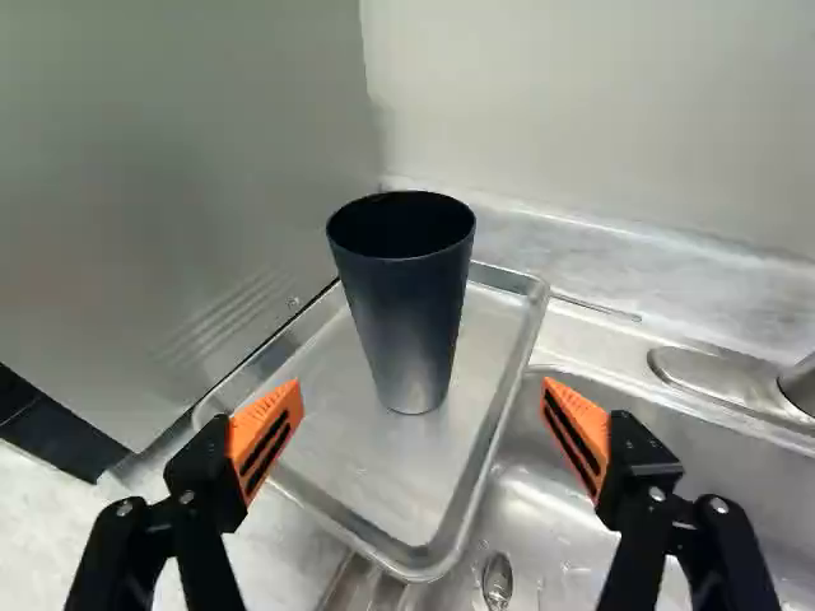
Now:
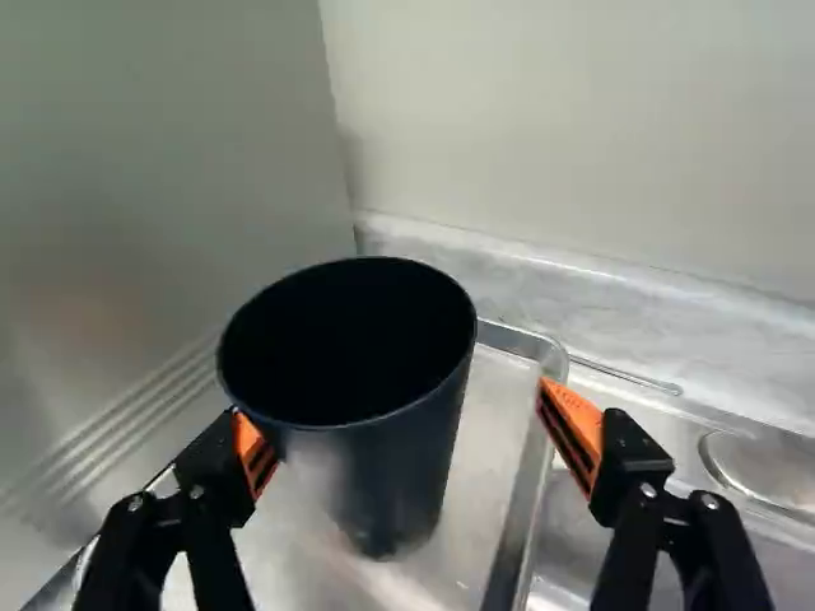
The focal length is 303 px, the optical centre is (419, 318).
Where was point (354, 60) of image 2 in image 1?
[379, 40]
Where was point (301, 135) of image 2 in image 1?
[341, 106]
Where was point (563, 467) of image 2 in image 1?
[540, 368]
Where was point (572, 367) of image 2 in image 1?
[552, 300]
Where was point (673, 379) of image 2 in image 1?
[636, 310]
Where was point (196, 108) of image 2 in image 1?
[277, 85]
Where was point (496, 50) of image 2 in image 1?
[496, 33]
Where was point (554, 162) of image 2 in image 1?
[543, 128]
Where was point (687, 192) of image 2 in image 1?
[648, 152]
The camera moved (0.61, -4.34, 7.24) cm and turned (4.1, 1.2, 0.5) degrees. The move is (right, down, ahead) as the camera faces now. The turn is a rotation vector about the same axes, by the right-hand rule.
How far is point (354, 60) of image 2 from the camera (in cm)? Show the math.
In image 1: (379, 40)
Lens distortion: small
Corrected for the turn = (379, 40) rotated by (-4.1, -1.2, -0.5) degrees = (373, 77)
Disparity in x = 373 - 354 = 19 px
Pixels from centre = 373 - 419 = -46 px
Depth = (focal length * move right - pixels from centre * move ahead) / disparity = (303 * 0.61 - (-46) * 7.24) / 19 = (184.83 - (-333.04)) / 19 = 517.87 / 19 = 27.3 cm
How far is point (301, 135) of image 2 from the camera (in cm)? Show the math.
In image 1: (341, 106)
Lens distortion: small
Corrected for the turn = (341, 106) rotated by (-4.1, -1.2, -0.5) degrees = (336, 136)
Disparity in x = 336 - 301 = 35 px
Pixels from centre = 336 - 419 = -83 px
Depth = (focal length * move right - pixels from centre * move ahead) / disparity = (303 * 0.61 - (-83) * 7.24) / 35 = (184.83 - (-600.92)) / 35 = 785.75 / 35 = 22.4 cm
